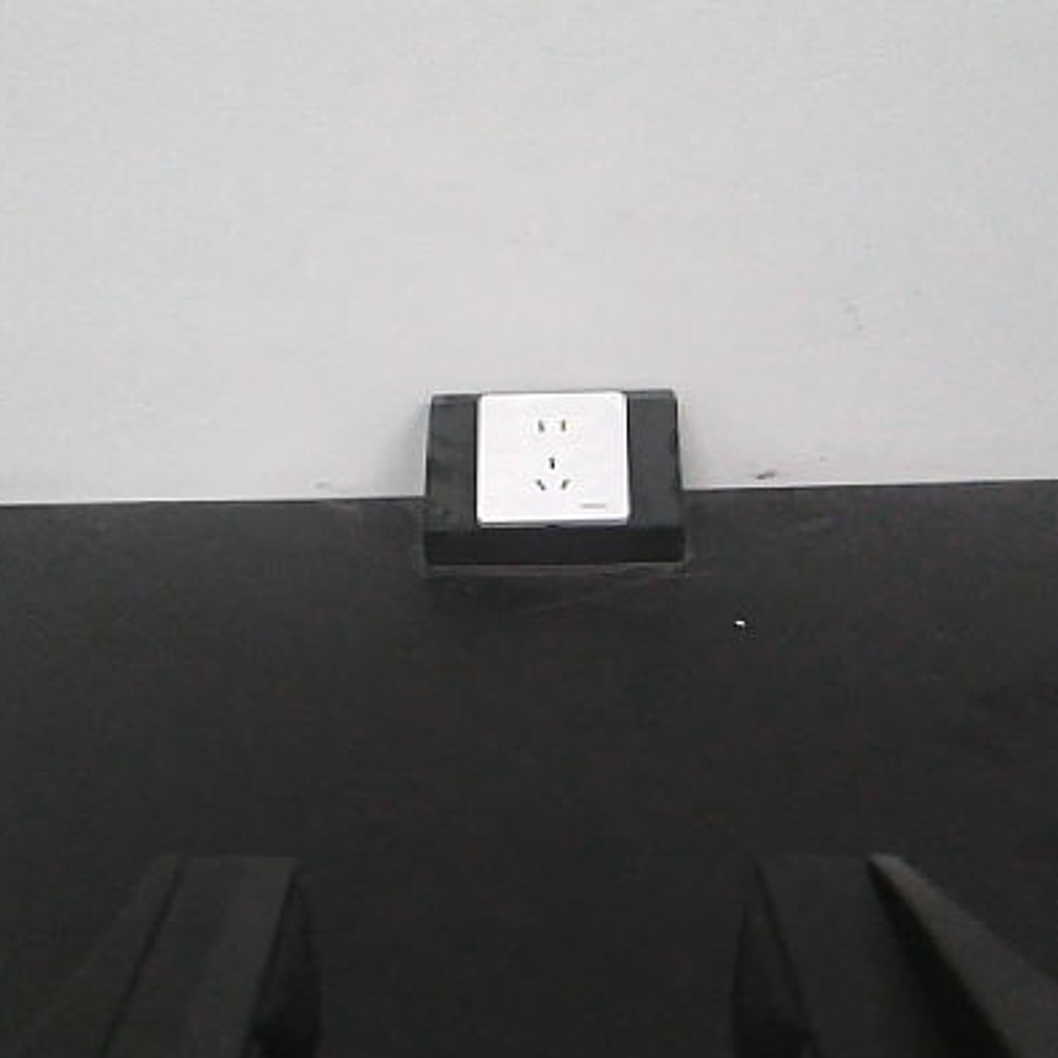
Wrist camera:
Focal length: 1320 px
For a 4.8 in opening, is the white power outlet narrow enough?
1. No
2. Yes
2.
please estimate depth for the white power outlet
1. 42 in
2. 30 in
2.
